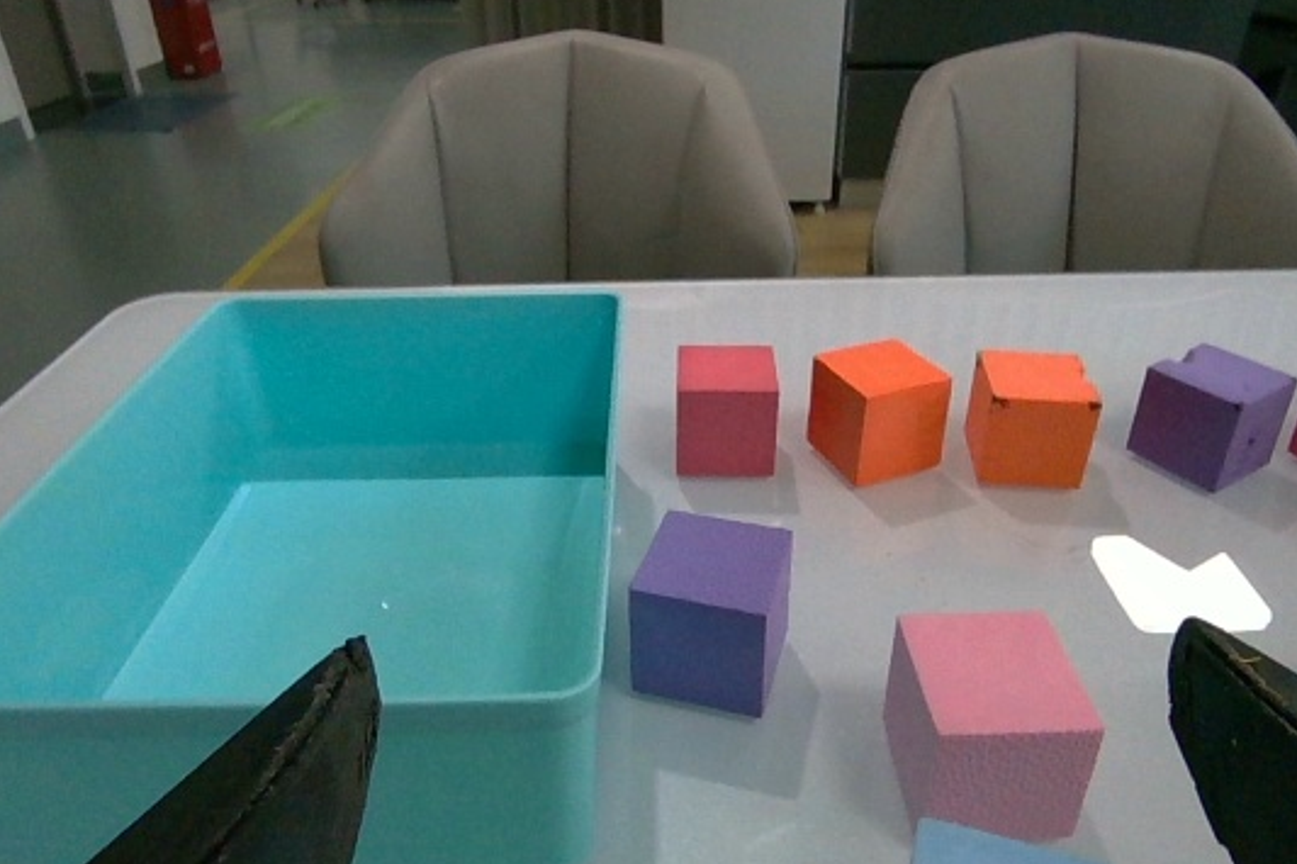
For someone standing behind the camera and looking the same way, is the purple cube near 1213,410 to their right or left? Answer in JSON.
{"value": "right"}

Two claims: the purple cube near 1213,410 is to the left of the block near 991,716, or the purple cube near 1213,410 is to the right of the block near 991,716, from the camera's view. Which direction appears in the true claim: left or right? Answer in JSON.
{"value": "right"}

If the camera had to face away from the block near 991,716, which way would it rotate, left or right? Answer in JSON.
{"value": "left"}

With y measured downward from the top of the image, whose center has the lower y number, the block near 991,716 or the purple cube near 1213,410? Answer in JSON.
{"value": "the purple cube"}

